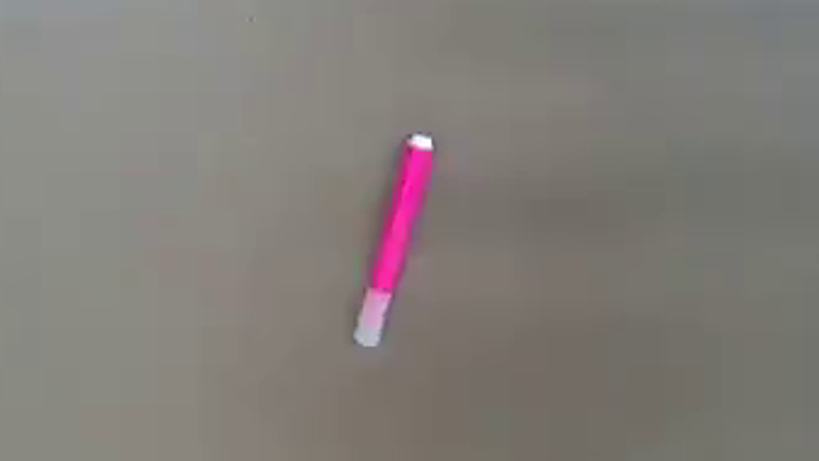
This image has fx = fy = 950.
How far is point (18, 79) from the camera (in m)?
0.541
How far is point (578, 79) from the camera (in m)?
0.554
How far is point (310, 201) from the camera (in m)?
0.566
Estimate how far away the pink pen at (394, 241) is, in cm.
58.0
